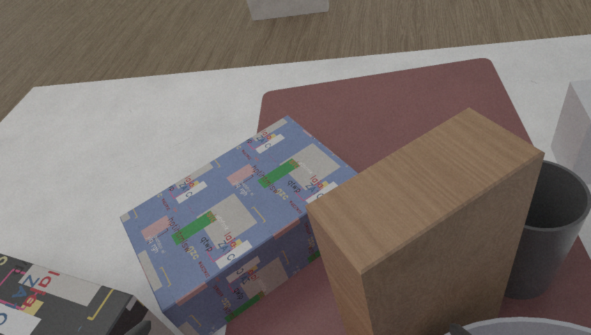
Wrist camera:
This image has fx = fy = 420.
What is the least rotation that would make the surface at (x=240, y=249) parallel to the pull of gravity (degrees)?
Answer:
roughly 90 degrees
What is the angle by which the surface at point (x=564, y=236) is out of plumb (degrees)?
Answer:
roughly 1 degree
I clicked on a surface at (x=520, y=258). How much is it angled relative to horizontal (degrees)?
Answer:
roughly 88 degrees
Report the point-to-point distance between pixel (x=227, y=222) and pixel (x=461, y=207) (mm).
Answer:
roughly 155 millimetres
